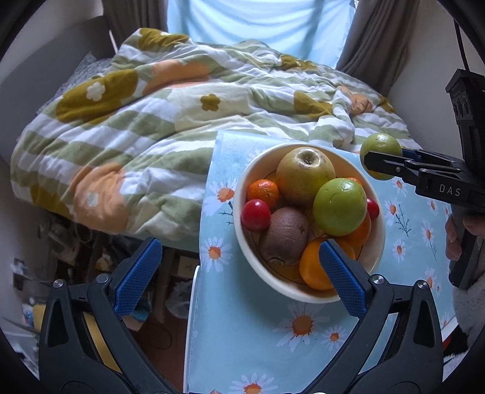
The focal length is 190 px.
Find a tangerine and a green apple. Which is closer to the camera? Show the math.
Tangerine: pixel (263, 192), depth ≈ 19.5 cm
Green apple: pixel (339, 206), depth ≈ 13.8 cm
Depths: 13.8 < 19.5
Answer: green apple
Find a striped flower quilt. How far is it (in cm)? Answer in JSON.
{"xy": [182, 121], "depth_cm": 53.1}
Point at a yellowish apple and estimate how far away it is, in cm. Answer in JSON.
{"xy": [305, 175], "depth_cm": 18.1}
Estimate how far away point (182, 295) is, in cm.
58.6
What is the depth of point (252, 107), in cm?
59.4
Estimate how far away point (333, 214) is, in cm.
14.2
